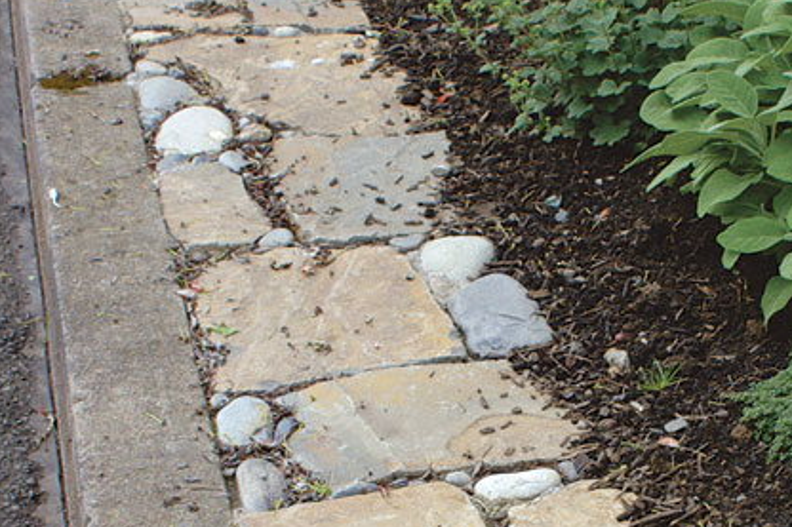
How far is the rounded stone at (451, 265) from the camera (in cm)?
301.2
